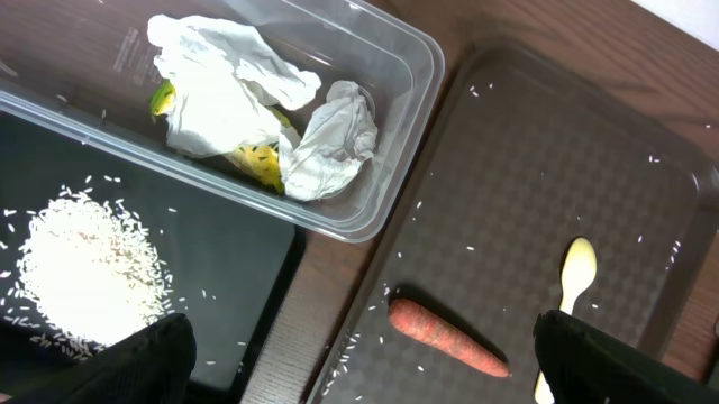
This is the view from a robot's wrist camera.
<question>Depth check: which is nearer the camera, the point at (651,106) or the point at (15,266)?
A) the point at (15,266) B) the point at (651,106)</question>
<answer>A</answer>
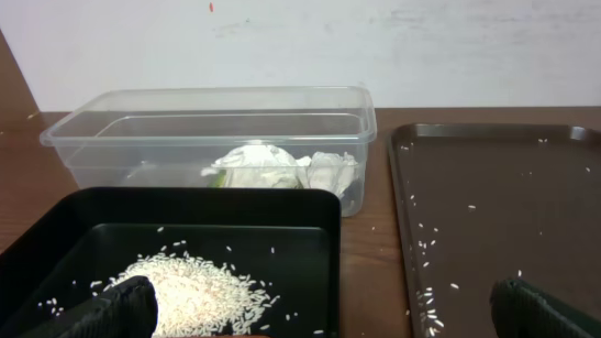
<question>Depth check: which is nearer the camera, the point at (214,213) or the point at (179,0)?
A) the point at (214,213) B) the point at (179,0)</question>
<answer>A</answer>
